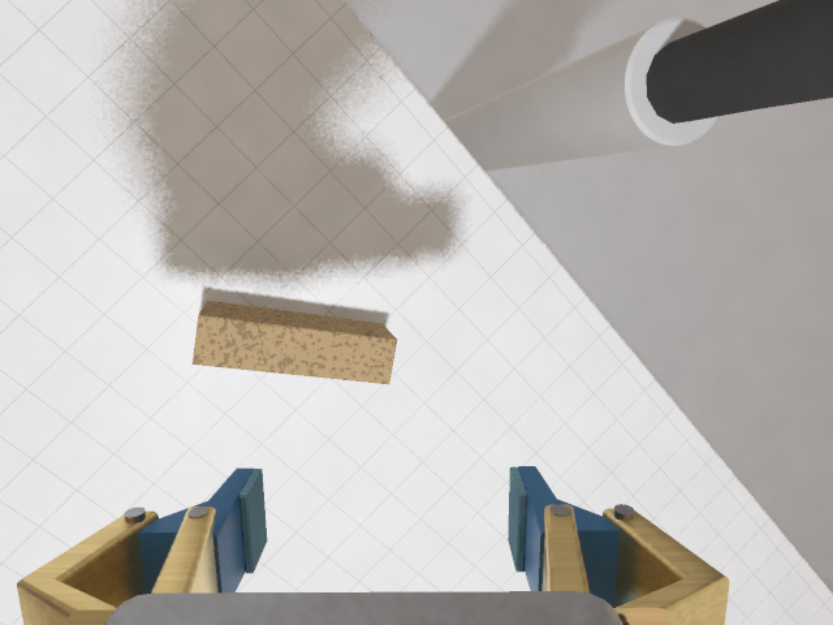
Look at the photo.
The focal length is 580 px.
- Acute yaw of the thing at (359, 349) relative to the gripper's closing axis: 11°
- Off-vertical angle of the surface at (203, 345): 90°
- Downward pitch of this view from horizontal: 72°
